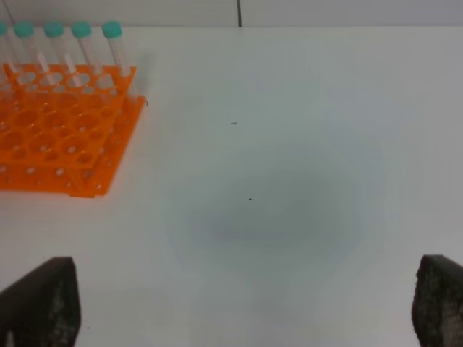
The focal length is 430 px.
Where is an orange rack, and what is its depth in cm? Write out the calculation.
Position in the image: (66, 133)
Opposite edges: (71, 195), (72, 75)
Span in pixels = sqrt((72 - 71)^2 + (195 - 75)^2) = 120 px
Physical span ≈ 14.2 cm
Depth = focal length * physical span / span in pixels = 430 * 14.2 / 120 = 50.9 cm
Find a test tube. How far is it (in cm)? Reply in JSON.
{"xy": [53, 29], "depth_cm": 49.3}
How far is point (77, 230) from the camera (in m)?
0.46
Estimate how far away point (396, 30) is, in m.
0.65
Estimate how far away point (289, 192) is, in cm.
47.1
